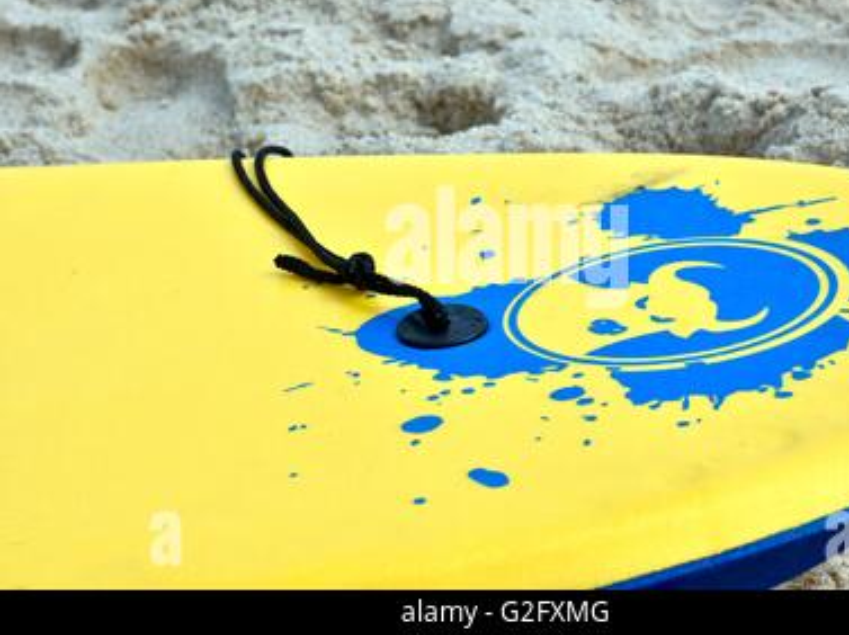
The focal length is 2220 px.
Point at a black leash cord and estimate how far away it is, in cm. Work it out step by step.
Location: (334, 262)
Opposite edges: (233, 167), (438, 334)
Size in the image = √((438 − 233)² + (334 − 167)²) = 264 px
Physical size ≈ 14.0 cm
Depth = focal length × physical size ÷ size in the image = 2220 × 14.0 ÷ 264 = 117.7 cm
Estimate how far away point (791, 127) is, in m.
1.494
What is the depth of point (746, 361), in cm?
107.0
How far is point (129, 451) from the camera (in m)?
1.042
